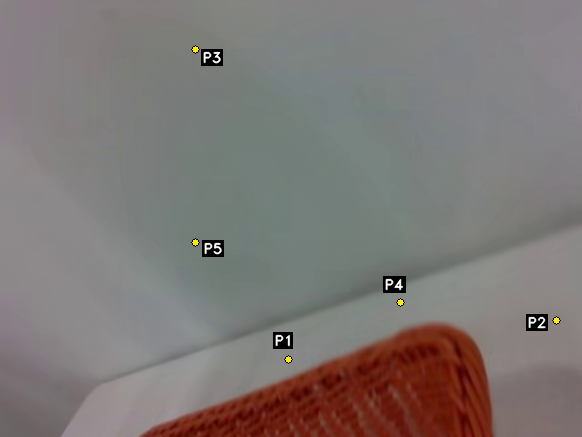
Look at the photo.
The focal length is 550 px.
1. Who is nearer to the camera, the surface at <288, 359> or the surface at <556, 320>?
The surface at <556, 320>
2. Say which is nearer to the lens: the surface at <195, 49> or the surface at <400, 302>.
The surface at <195, 49>
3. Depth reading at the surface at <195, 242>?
Approx. 52.0cm
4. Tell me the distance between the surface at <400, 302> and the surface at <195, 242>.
Approx. 19.8cm
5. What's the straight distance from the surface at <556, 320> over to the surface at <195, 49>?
Approx. 28.7cm
